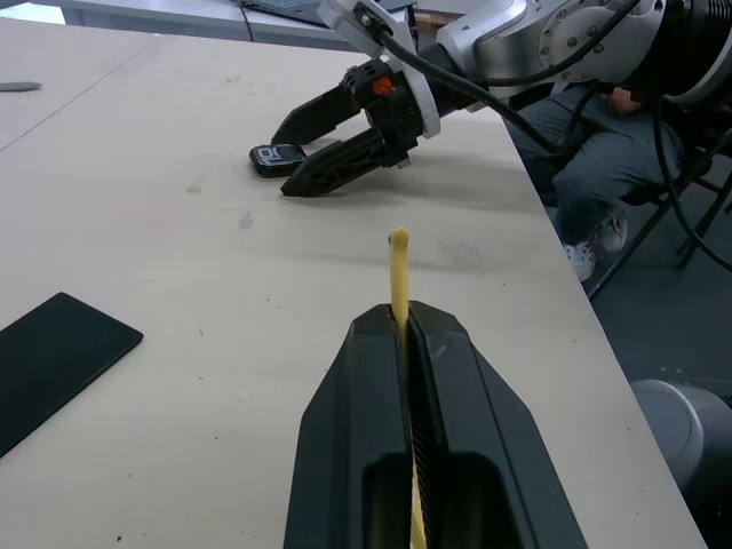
For this image, determine the depth of pixel (272, 126).
A) 15.8 in
B) 33.5 in
-> A
Camera-to-pixel (684, 524) range?
A) 6.5 in
B) 3.3 in
-> A
Length of the straight line joining pixel (296, 253) and pixel (272, 126)?
A) 16.6 in
B) 4.7 in
C) 10.9 in
D) 7.2 in
-> D
